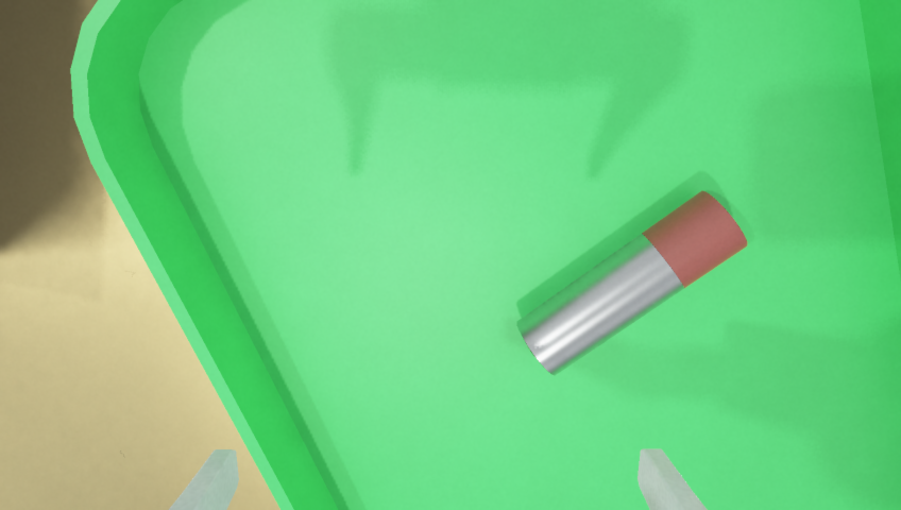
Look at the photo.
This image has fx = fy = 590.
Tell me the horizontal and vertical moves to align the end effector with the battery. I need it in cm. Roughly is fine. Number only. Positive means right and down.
(6, -1)
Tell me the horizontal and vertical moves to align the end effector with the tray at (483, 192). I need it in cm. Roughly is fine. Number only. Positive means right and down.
(1, -3)
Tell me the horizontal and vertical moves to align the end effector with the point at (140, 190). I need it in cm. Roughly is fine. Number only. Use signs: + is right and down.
(-9, -3)
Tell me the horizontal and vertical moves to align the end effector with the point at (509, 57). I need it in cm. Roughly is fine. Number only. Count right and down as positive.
(2, -7)
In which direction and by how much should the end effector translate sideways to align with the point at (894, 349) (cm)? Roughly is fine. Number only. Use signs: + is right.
15
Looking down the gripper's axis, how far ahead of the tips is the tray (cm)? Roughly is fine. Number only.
10
